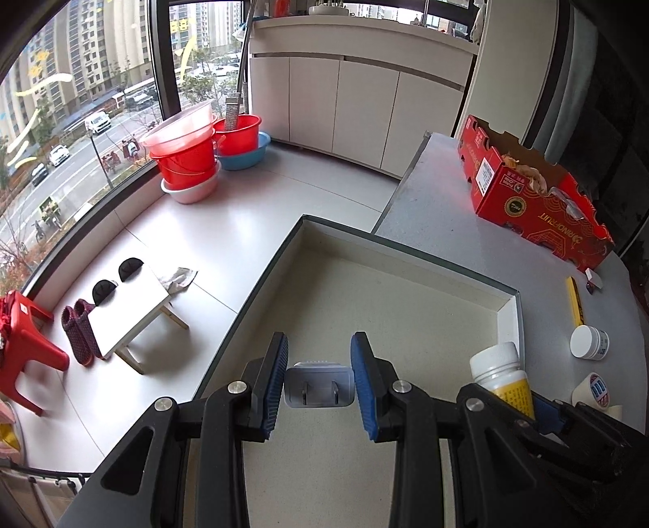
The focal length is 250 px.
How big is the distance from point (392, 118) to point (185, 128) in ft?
2.949

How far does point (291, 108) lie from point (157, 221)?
0.917 m

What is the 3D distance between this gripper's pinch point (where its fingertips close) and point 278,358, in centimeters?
3.7

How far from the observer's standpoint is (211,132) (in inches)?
35.85

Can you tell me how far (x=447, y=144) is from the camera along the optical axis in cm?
42.0

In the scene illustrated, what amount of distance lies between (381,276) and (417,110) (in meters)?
1.029

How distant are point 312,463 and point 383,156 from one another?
1.266 meters

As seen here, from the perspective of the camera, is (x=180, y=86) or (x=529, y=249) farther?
(x=180, y=86)

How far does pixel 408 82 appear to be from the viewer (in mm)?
759

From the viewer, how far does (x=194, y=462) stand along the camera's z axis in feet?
0.327

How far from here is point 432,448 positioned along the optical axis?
50 millimetres

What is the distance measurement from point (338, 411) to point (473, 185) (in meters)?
0.351

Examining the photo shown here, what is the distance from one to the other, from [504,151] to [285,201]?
919mm

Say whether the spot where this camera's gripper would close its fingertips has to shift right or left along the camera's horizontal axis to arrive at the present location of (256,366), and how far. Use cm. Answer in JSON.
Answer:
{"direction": "left", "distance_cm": 2.4}

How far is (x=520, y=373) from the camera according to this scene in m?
0.096

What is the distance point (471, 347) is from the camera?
172 mm

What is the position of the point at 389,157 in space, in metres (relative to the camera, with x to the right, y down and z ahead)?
(0.351, -0.596, 1.104)

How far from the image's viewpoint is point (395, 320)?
0.184 meters

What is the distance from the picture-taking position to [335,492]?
0.111 m

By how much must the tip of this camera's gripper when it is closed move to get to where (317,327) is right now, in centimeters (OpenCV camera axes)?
(-0.1, 0.2, 4.7)

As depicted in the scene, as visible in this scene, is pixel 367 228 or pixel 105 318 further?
pixel 367 228

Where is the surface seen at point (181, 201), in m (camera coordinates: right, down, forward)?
(-0.672, -0.373, 1.050)

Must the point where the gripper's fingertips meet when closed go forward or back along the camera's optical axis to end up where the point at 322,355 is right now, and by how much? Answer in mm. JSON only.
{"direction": "forward", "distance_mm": 36}

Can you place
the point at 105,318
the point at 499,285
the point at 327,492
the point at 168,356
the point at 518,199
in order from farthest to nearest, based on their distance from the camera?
the point at 168,356 → the point at 105,318 → the point at 518,199 → the point at 499,285 → the point at 327,492

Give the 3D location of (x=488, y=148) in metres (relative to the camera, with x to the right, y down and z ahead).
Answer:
(0.244, -0.185, 0.260)

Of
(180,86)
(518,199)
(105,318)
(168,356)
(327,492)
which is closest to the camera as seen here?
(327,492)

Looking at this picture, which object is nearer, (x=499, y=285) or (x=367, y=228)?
(x=499, y=285)
